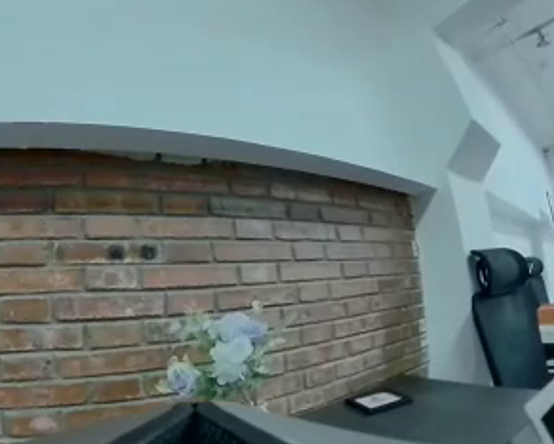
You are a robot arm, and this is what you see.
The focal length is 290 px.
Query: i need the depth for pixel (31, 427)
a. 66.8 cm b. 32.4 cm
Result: b. 32.4 cm
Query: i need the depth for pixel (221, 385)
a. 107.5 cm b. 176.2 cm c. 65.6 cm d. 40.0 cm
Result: d. 40.0 cm
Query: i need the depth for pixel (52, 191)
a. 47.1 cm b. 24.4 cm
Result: a. 47.1 cm
